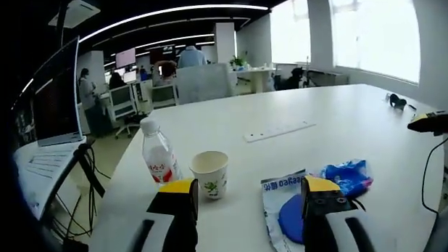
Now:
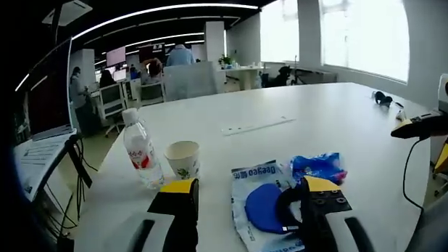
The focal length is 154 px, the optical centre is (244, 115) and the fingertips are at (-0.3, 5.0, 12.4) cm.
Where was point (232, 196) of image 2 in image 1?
[264, 209]
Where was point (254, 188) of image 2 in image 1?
[285, 200]
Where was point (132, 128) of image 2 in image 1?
[152, 140]
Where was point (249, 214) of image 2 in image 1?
[283, 227]
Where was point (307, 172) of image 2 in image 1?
[336, 181]
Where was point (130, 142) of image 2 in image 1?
[149, 154]
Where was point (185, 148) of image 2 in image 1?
[213, 160]
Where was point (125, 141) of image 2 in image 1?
[144, 152]
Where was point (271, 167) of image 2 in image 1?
[301, 177]
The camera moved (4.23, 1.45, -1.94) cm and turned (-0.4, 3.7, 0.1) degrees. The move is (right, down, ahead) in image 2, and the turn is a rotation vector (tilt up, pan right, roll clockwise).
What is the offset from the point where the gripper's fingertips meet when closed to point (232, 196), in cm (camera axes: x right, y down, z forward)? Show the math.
In image 1: (264, 209)
Lens distortion: too large to triangulate
Depth ≈ 25.6 cm
Right of the camera ≈ -2.2 cm
Down from the camera ≈ 15.0 cm
Offset = (right, down, depth) − fingertips = (-2.2, 15.0, 25.6) − (-0.3, 5.0, 12.4) = (-1.9, 10.0, 13.2) cm
Would closing now pinch that exact spot? no
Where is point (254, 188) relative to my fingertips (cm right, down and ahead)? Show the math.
In image 1: (285, 200)
Lens distortion: too large to triangulate
Depth ≈ 27.5 cm
Right of the camera ≈ 1.9 cm
Down from the camera ≈ 14.2 cm
Offset = (right, down, depth) − fingertips = (1.9, 14.2, 27.5) − (-0.3, 5.0, 12.4) = (2.2, 9.2, 15.1) cm
Would closing now pinch that exact spot? no
